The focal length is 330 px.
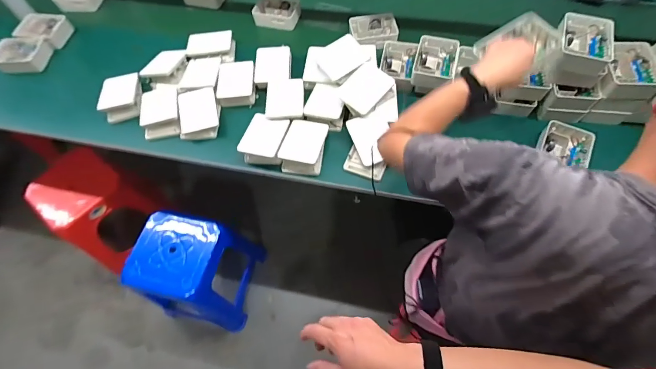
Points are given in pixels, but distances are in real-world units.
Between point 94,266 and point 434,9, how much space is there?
2.058 m

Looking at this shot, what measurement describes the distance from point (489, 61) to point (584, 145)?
40.0cm

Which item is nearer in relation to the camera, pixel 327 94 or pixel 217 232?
pixel 327 94

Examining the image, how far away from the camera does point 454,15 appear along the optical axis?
156.2 centimetres

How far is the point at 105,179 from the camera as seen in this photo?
143.6 centimetres

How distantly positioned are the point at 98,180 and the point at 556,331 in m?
1.630

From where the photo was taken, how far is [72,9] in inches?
46.73

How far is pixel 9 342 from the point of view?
136.0 centimetres

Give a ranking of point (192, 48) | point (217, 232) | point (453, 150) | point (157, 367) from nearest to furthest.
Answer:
point (453, 150) < point (192, 48) < point (217, 232) < point (157, 367)

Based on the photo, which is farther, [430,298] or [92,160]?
[92,160]

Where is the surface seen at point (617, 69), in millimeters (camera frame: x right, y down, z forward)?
(705, -279, 813)

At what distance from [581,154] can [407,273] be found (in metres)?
0.501

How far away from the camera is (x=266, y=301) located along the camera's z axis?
1.433m

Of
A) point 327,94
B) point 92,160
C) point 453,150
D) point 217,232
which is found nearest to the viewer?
point 453,150

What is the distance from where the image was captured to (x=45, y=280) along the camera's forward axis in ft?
4.834

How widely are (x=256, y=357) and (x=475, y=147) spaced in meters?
1.270

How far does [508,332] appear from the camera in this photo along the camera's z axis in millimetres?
534

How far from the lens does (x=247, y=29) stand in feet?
3.663

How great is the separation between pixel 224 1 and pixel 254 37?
0.790ft

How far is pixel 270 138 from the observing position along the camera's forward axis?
2.828ft

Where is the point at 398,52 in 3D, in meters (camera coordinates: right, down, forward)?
(0.204, -0.384, 0.973)

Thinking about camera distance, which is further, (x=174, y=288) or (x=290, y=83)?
(x=174, y=288)

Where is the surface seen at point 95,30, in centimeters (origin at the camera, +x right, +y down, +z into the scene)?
(-82.1, -54.2, 117.8)
